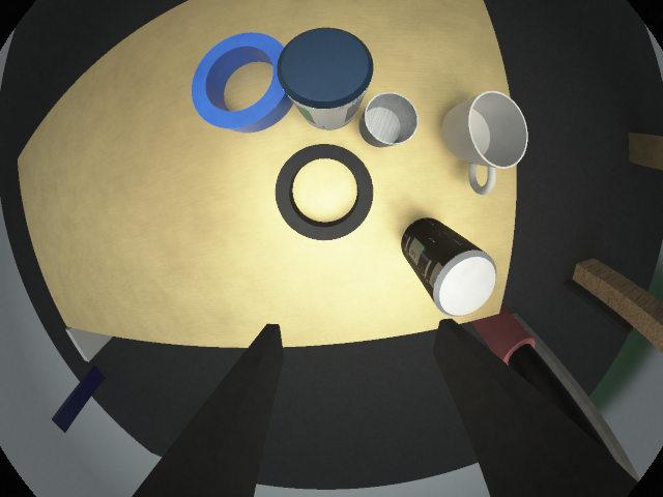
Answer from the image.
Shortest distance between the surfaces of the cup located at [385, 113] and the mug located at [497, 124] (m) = 0.049 metres
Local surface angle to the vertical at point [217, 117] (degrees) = 90 deg
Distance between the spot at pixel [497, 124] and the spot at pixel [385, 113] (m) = 0.142 metres
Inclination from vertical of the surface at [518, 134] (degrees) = 1 deg
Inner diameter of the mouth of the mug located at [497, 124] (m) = 0.077 metres
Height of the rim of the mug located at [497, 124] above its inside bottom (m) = 0.068 metres
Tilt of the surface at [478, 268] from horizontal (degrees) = 0 deg
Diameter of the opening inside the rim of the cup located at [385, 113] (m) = 0.048 metres
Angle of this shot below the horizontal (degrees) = 69 deg
